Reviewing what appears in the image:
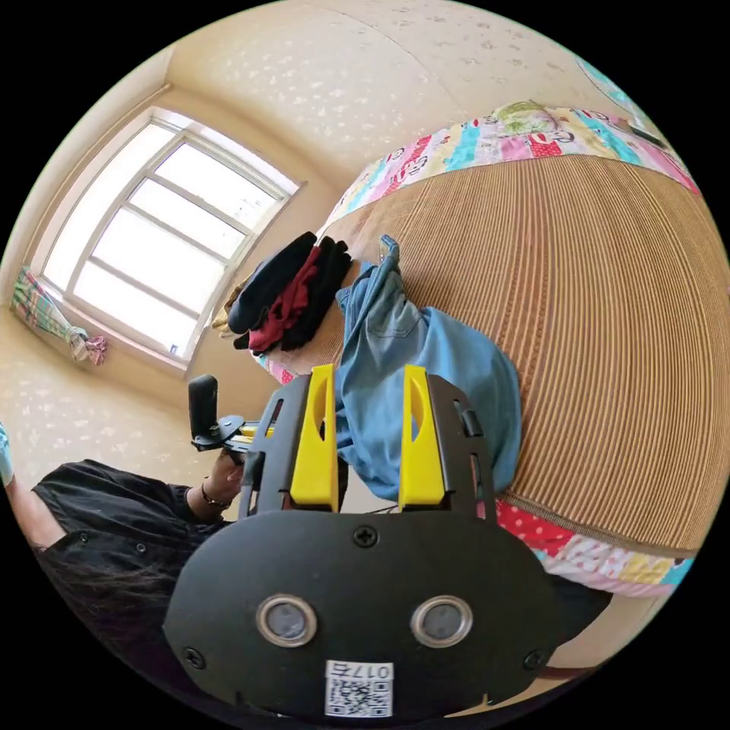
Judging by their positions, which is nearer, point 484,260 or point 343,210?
point 484,260

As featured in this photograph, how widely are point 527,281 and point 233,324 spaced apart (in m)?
0.708

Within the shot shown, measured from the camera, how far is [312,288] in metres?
0.599

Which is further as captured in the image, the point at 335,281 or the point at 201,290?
the point at 201,290

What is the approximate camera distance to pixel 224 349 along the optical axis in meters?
1.500

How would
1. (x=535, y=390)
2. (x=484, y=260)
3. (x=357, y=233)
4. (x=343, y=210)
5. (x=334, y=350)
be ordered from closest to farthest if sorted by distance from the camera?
(x=535, y=390) < (x=484, y=260) < (x=334, y=350) < (x=357, y=233) < (x=343, y=210)

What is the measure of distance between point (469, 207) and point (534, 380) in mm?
456

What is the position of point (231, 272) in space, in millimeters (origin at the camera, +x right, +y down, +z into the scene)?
(-1087, -802, 1382)

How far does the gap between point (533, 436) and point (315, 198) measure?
216.4cm

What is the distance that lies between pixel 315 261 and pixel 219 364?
4.681ft

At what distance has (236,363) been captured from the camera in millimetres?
1587

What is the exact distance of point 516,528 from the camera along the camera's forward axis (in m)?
0.171

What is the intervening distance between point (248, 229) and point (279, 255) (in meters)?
1.436

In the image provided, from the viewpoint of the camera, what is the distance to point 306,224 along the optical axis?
1.522m

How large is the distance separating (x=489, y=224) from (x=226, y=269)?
1.791 m

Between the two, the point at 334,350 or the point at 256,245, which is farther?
the point at 256,245

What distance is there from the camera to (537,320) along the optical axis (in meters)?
0.235

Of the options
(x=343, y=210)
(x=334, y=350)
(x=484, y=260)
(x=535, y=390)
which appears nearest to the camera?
(x=535, y=390)

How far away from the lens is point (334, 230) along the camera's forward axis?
957mm

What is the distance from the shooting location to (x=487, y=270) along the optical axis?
1.040 feet

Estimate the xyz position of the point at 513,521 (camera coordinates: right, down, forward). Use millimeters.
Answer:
(168, 170, 176)

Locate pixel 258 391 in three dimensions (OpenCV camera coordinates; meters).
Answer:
(-0.977, 0.161, 1.745)

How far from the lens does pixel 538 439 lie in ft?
0.626
